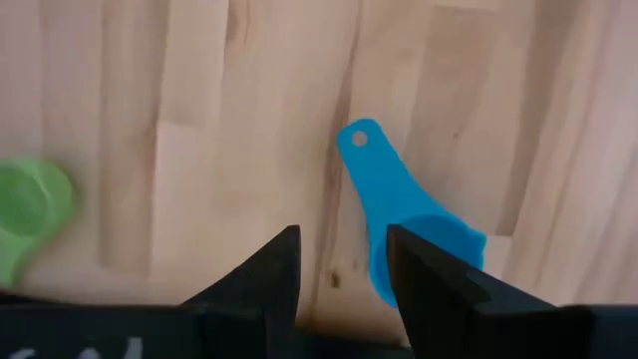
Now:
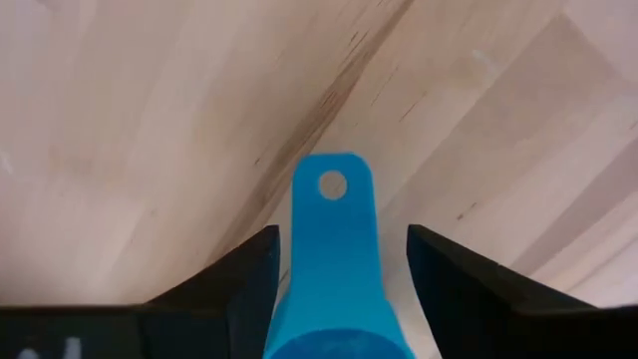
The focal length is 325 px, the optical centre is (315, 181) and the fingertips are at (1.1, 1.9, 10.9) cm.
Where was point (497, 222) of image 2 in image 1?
[483, 129]
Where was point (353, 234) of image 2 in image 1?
[382, 165]
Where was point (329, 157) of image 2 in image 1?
[352, 125]
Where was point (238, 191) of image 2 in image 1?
[316, 182]
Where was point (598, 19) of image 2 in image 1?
out of view
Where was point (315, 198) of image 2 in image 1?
[353, 148]
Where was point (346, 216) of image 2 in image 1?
[373, 154]
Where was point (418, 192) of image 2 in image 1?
[418, 130]
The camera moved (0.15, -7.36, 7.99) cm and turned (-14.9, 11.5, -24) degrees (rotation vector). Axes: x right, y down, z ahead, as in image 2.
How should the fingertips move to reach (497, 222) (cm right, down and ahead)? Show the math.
Match in image 1: (483, 129)
Lens distortion: small
Corrected for the turn = (483, 129) rotated by (14.9, -11.5, 24) degrees = (438, 107)
Parallax in y = 107 − 222 = -115 px
Pixels from centre = 107 − 181 = -74 px
Depth = (focal length × move down − pixels from centre × move ahead) / parallax = (325 × (-7.36) − (-74) × 7.99) / (-115) = (-2392 − (-591.26)) / (-115) = -1800.74 / (-115) = 15.7 cm
Right of the camera = (x − centre x) × depth / focal length = (497 − 315) × 15.7 / 325 = 8.8 cm
Down from the camera = (y − centre y) × depth / focal length = (222 − 181) × 15.7 / 325 = 2.0 cm
From the fingertips = (right, down, depth) − fingertips = (8.8, 2.0, 15.7) − (1.1, 1.9, 10.9) = (7.7, 0.1, 4.8) cm
Would the fingertips close on that exact spot? no
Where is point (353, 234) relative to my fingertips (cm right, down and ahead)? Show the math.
Match in image 1: (382, 165)
Lens distortion: small
Corrected for the turn = (382, 165) rotated by (14.9, -11.5, 24) degrees = (337, 97)
Parallax in y = 97 − 234 = -137 px
Pixels from centre = 97 − 181 = -84 px
Depth = (focal length × move down − pixels from centre × move ahead) / parallax = (325 × (-7.36) − (-84) × 7.99) / (-137) = (-2392 − (-671.16)) / (-137) = -1720.84 / (-137) = 12.6 cm
Right of the camera = (x − centre x) × depth / focal length = (353 − 315) × 12.6 / 325 = 1.5 cm
Down from the camera = (y − centre y) × depth / focal length = (234 − 181) × 12.6 / 325 = 2.1 cm
From the fingertips = (right, down, depth) − fingertips = (1.5, 2.1, 12.6) − (1.1, 1.9, 10.9) = (0.4, 0.2, 1.7) cm
Would the fingertips close on that exact spot? maybe
